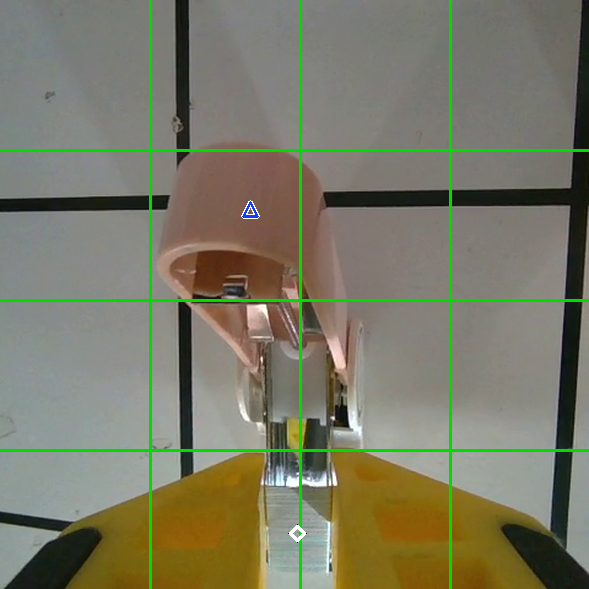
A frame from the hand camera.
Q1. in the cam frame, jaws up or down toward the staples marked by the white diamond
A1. down

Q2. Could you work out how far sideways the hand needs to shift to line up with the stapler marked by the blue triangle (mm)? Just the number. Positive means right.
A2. -6

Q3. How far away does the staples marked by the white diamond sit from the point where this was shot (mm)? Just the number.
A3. 95

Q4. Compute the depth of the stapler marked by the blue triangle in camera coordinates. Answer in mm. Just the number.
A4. 57

